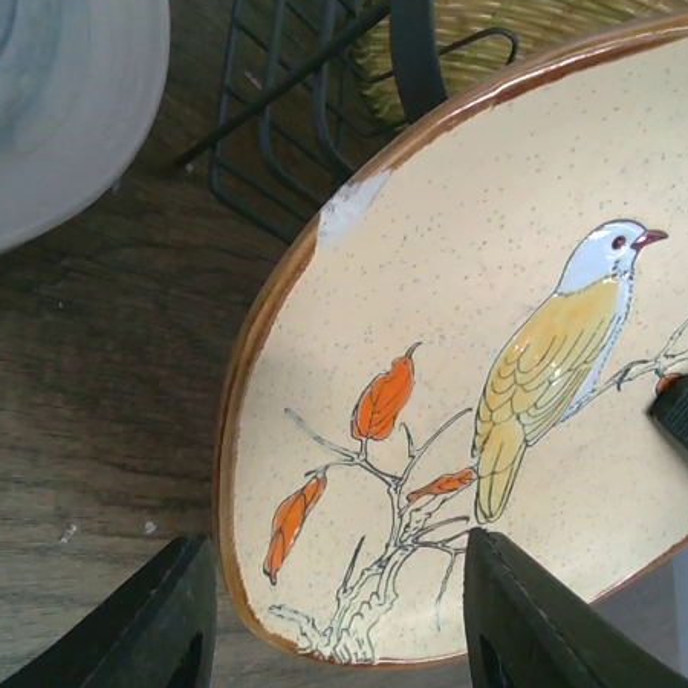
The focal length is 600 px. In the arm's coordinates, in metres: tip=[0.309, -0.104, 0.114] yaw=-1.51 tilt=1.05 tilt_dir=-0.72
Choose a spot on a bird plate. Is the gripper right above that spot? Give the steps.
Bird plate: at (590, 231)
Spot straight below the gripper: (37, 538)
Offset right in the image ≈ 0.052 m
Offset up in the image ≈ 0.067 m
Image right, in the arm's axes = (cos(yaw), sin(yaw)) = (cos(-1.51), sin(-1.51)) = (0.061, -0.998)
Image up, in the arm's axes = (-sin(yaw), cos(yaw)) = (0.998, 0.061)
Move = offset right × image right + offset up × image up = 0.052 × (0.061, -0.998) + 0.067 × (0.998, 0.061) = (0.070, -0.048) m
Target = tip + move = (0.309, -0.104) + (0.070, -0.048) = (0.379, -0.152) m
Distance to move = √(0.070² + (-0.048)²) = 0.085 m
Lined up (within 0.02 m)? 0.085 ≥ 0.02, so no
